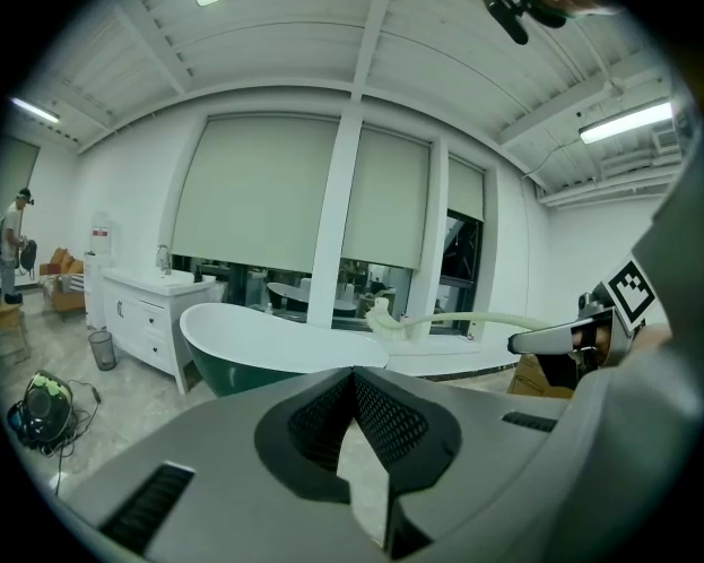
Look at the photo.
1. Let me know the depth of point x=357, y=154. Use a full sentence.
The range from the camera to point x=357, y=154 is 140.1 cm.
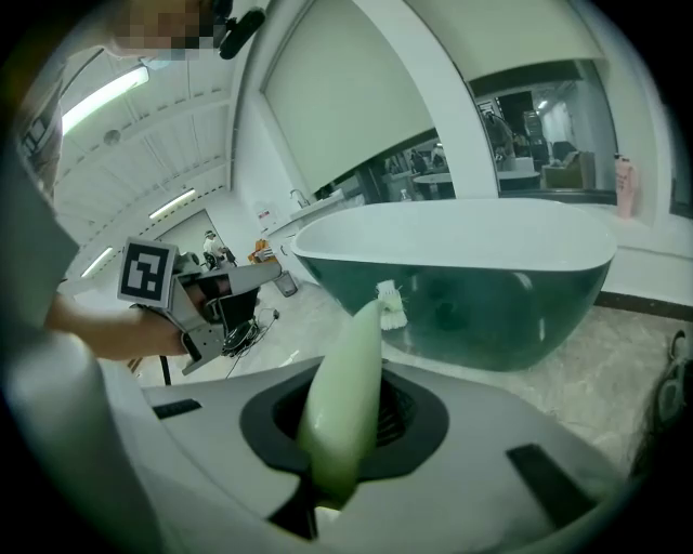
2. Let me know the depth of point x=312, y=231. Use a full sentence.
The range from the camera to point x=312, y=231 is 92.6 cm.
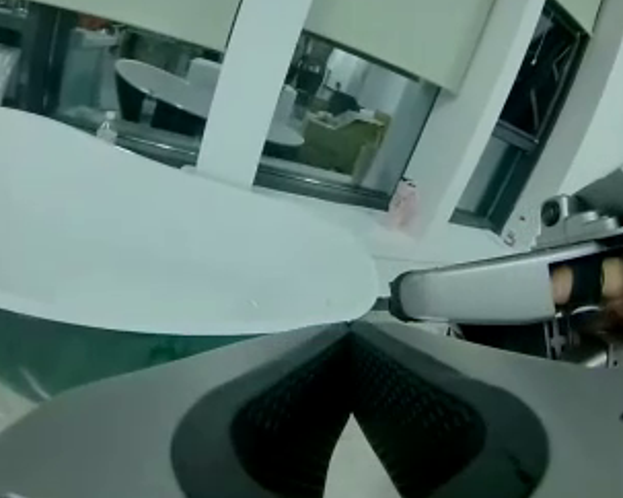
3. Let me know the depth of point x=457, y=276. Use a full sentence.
The range from the camera to point x=457, y=276 is 14.1 cm.
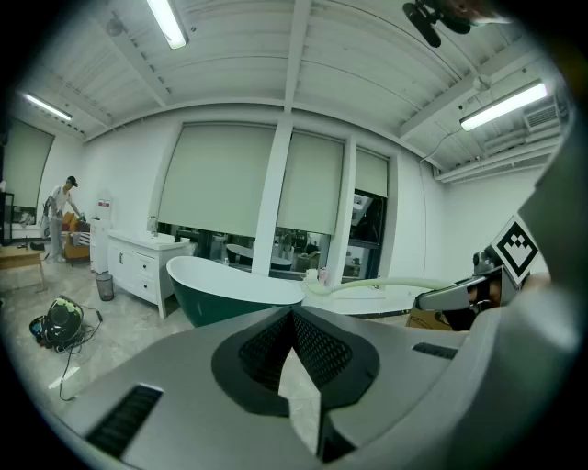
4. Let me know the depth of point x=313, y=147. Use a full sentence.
The range from the camera to point x=313, y=147 is 173.1 cm.
